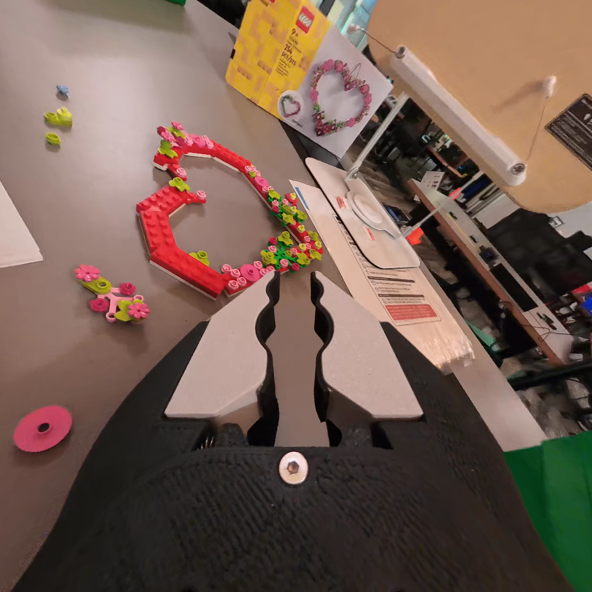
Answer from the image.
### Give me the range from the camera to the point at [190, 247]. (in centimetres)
The camera is 18.8 centimetres from the point at [190, 247].

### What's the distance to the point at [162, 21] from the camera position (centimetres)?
39.3 centimetres from the camera.

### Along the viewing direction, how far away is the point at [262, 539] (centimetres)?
Roughly 4.1 centimetres from the viewpoint.

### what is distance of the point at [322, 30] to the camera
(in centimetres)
35.6 centimetres.

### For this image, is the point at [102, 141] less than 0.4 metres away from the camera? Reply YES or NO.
YES

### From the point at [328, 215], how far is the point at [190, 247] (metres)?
My estimate is 0.214 metres.

